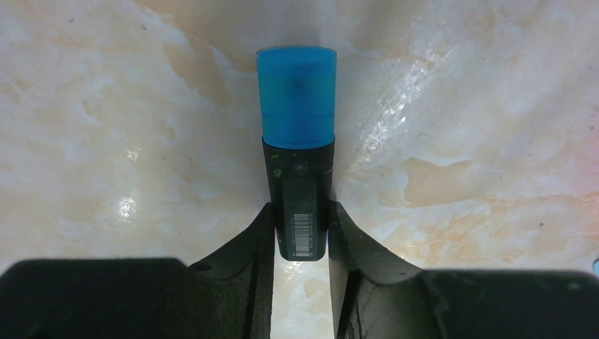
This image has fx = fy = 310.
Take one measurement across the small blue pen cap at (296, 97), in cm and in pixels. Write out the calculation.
Actual span ≈ 2.5 cm
Edge pixels: (260, 97), (334, 97)
Span in pixels = 334 - 260 = 74 px
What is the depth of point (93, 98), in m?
0.118
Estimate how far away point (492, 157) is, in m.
0.134
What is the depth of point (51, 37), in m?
0.105
